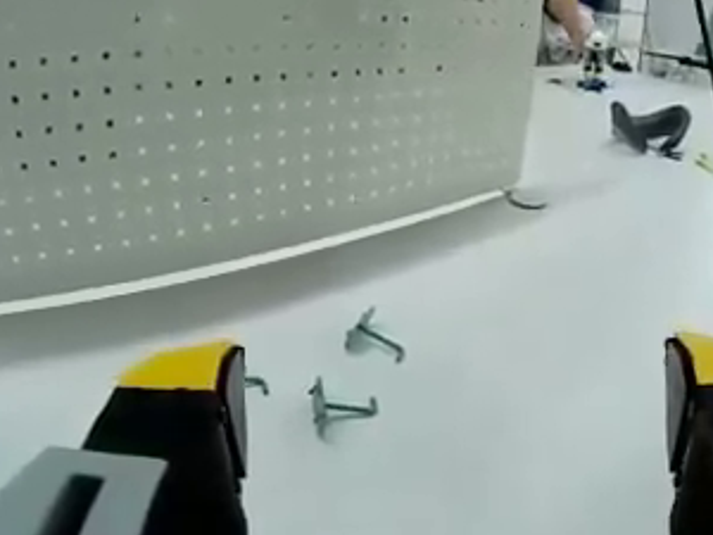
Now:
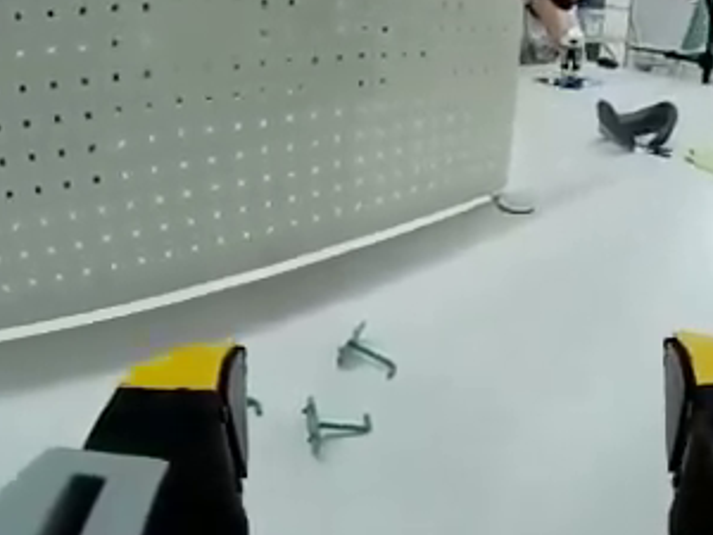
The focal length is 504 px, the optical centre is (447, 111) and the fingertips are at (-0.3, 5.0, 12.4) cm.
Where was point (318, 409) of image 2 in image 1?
[325, 390]
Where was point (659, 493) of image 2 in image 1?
[661, 493]
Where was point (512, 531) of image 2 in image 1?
[514, 522]
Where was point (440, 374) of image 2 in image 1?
[448, 364]
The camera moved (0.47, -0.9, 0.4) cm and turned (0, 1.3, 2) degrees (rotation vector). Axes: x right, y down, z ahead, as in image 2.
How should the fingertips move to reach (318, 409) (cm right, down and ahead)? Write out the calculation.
Match in image 1: (325, 390)
Lens distortion: too large to triangulate
Depth by eye ≈ 29.3 cm
Right of the camera ≈ -8.8 cm
Down from the camera ≈ 20.4 cm
Offset = (right, down, depth) − fingertips = (-8.8, 20.4, 29.3) − (-0.3, 5.0, 12.4) = (-8.5, 15.4, 16.9) cm
Would the fingertips close on that exact spot? no
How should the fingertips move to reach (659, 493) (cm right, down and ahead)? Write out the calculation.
Match in image 1: (661, 493)
Lens distortion: too large to triangulate
Depth by eye ≈ 22.1 cm
Right of the camera ≈ 13.0 cm
Down from the camera ≈ 23.4 cm
Offset = (right, down, depth) − fingertips = (13.0, 23.4, 22.1) − (-0.3, 5.0, 12.4) = (13.3, 18.4, 9.7) cm
Would the fingertips close on that exact spot? no
